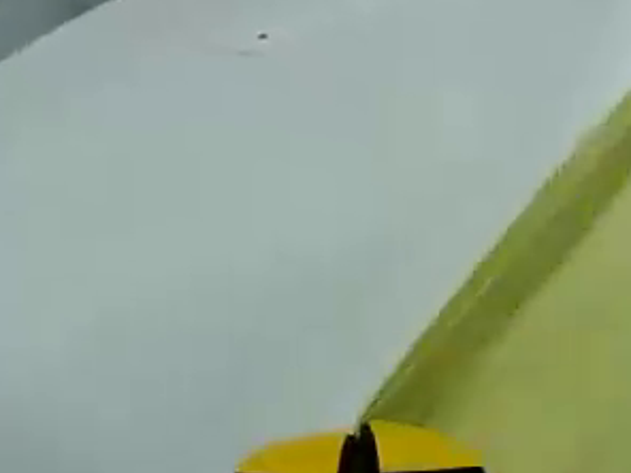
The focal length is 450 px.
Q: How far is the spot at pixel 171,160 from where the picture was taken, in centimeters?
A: 27.6cm
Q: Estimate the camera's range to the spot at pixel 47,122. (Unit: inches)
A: 14.8in
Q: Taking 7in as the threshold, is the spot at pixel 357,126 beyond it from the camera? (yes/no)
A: Yes
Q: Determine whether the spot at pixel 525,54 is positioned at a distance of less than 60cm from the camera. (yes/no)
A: Yes
